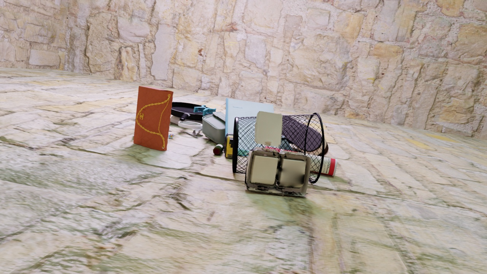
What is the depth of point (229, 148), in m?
1.043
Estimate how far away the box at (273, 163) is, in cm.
79.7
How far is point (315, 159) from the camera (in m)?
1.011
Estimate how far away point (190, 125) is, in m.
1.300
